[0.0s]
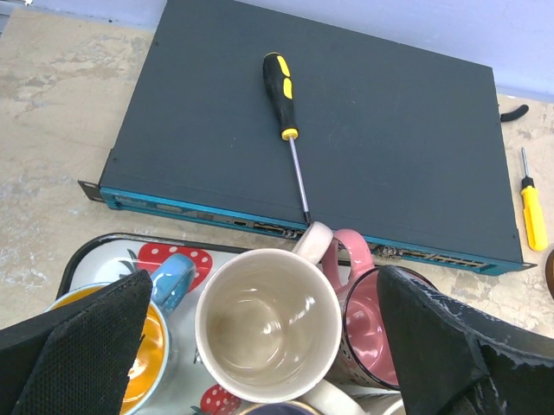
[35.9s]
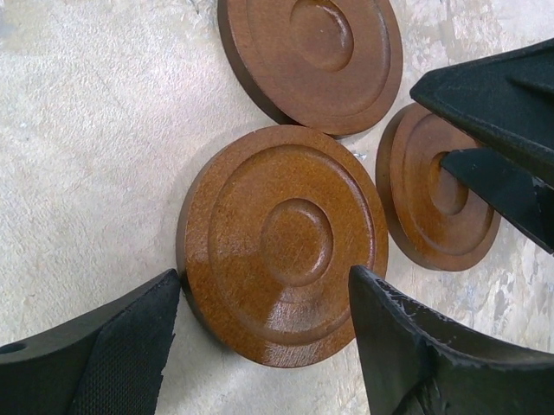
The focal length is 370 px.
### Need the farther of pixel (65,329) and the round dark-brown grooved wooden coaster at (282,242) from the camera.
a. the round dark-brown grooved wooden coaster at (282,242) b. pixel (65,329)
a.

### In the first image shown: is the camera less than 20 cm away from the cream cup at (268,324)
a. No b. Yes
a.

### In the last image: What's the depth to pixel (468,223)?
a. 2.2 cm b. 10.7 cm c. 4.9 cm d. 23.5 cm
d.

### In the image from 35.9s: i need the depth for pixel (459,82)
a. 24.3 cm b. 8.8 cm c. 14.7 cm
c.

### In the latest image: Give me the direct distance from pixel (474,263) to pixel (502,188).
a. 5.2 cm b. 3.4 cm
a.

